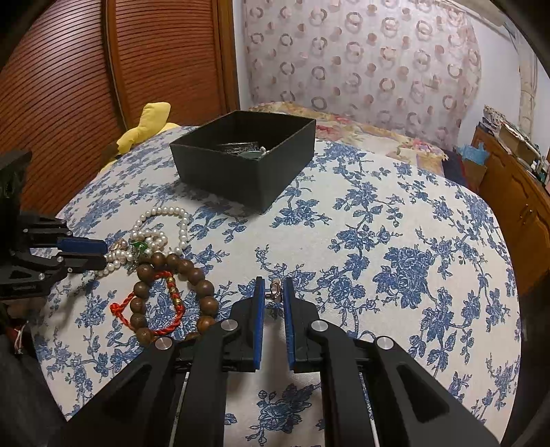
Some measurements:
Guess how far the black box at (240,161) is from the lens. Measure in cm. Roughly 17.1 centimeters from the viewpoint.
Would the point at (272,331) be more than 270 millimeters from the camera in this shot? no
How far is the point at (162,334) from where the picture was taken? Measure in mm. I'd say 123 millimeters.
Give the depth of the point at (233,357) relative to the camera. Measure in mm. Roughly 66 millimeters from the viewpoint.
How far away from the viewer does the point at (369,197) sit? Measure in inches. It's about 8.4 inches away.
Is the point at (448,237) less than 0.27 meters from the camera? yes
